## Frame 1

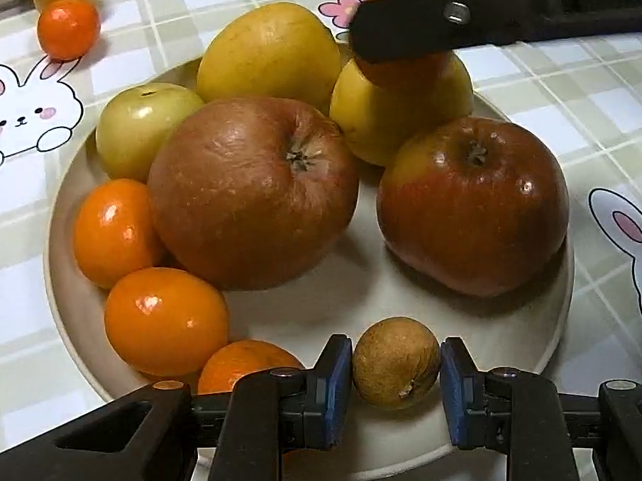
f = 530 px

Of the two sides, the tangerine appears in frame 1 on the left.
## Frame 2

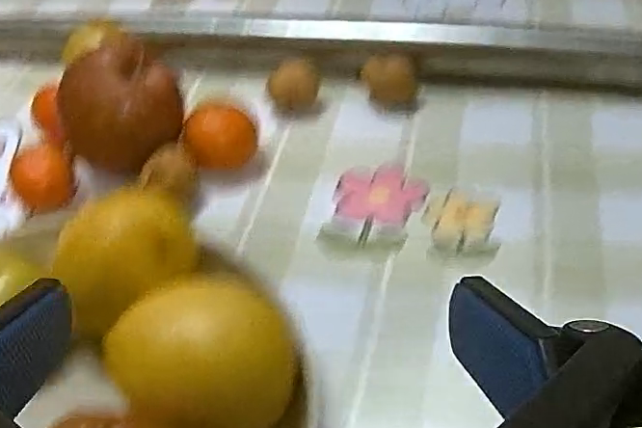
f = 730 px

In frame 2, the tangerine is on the left.
